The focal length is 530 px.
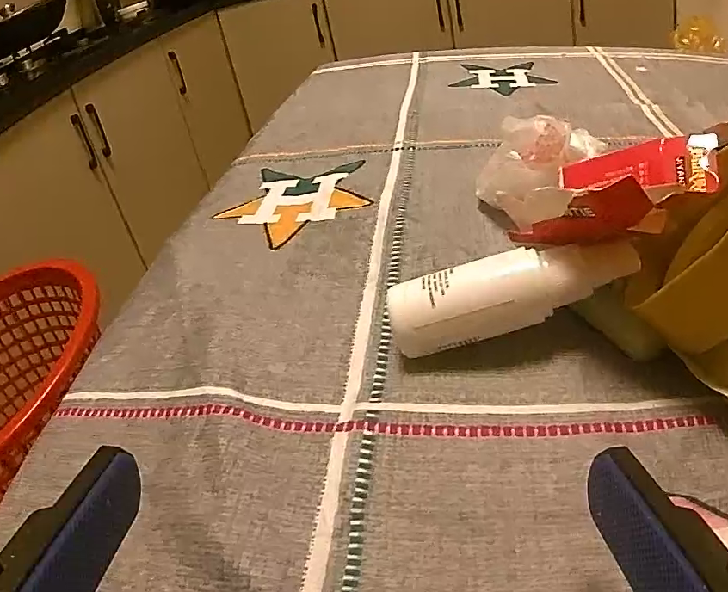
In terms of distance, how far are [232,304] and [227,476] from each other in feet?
0.329

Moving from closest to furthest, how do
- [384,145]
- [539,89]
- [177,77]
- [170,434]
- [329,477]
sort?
[329,477] < [170,434] < [384,145] < [539,89] < [177,77]

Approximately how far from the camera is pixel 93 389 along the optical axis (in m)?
0.220

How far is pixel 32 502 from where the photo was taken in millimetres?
173

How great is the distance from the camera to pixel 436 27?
1.413m

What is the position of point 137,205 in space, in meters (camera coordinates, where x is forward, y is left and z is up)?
(1.158, 0.536, 0.215)

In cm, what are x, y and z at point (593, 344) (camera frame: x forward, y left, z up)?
(19.8, -9.2, -2.0)

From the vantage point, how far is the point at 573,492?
0.151m

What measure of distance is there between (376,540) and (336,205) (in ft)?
0.703

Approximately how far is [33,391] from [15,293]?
0.282 feet

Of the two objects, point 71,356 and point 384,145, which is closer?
point 71,356

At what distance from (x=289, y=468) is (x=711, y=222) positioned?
17.0 cm

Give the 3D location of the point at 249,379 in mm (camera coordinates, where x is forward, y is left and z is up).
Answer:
(213, 47, -34)

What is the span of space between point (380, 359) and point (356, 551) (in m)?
0.084

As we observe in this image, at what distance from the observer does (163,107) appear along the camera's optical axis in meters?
1.249

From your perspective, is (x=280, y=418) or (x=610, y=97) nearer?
(x=280, y=418)

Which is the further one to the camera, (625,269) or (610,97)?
(610,97)

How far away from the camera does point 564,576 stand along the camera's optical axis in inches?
5.11

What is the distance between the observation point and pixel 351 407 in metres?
0.196

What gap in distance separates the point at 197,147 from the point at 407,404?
4.590 ft

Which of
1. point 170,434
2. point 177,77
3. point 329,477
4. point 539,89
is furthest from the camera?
point 177,77

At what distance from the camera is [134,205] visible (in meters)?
1.151

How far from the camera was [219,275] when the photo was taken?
27.5 centimetres
